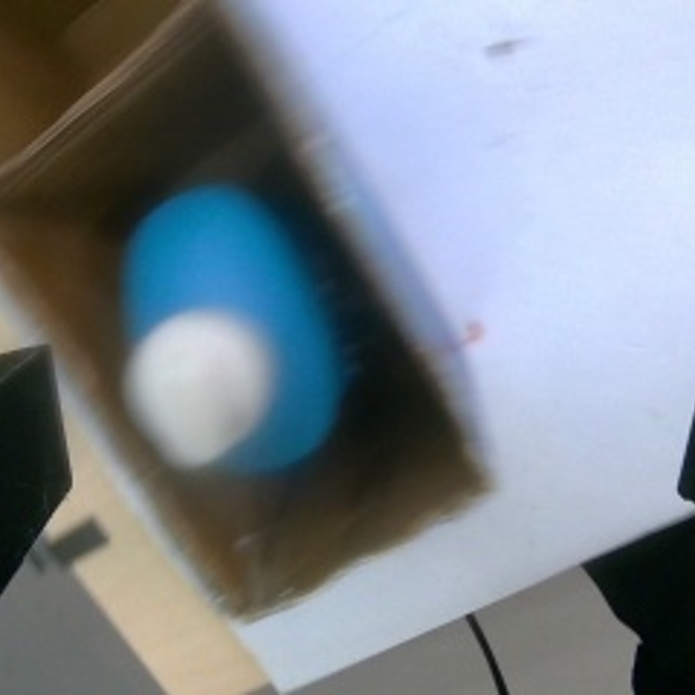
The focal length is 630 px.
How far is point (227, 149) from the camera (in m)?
0.31
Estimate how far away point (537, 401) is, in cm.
32.7
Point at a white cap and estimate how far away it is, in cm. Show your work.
Pixel: (195, 380)
Endpoints: (156, 326), (245, 437)
Apparent size = √((245 − 156)² + (437 − 326)²) = 142 px
Physical size ≈ 3.4 cm
Depth = focal length × physical size / apparent size = 630 × 3.4 / 142 = 15.1 cm
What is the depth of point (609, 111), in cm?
29.1
